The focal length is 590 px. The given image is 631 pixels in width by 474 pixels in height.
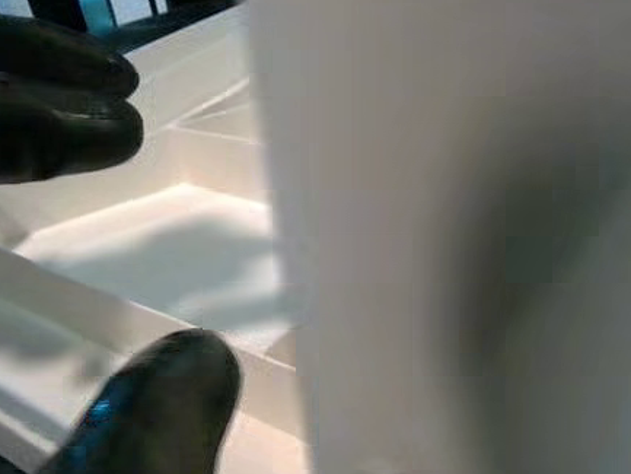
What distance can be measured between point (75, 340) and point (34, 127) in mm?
111

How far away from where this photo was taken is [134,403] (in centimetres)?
7.0

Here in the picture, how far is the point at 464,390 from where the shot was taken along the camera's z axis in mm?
62

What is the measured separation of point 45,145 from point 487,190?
0.100m

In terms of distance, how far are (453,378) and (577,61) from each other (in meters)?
0.033

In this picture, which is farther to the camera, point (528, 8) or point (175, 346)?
point (175, 346)

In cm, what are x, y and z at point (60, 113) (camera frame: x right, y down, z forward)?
(-5.4, -2.6, 12.5)

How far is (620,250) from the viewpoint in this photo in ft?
0.186

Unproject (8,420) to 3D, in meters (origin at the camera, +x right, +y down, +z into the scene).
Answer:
(-0.076, 0.045, 0.145)

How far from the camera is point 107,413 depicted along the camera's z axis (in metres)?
0.068

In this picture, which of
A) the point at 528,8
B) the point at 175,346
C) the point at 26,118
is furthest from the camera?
the point at 26,118

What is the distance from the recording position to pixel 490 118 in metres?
0.054

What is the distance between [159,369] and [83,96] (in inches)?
3.52

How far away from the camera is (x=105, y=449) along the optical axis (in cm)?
6.3

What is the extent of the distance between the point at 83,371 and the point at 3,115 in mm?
107

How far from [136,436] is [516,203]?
1.88 inches

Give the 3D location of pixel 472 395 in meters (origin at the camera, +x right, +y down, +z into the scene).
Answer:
(0.017, 0.017, 0.062)

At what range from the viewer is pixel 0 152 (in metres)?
0.118

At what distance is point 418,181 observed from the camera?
0.191ft

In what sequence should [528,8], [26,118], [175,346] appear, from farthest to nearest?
[26,118]
[175,346]
[528,8]

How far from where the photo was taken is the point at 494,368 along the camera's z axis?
6.0 centimetres

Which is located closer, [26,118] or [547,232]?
[547,232]
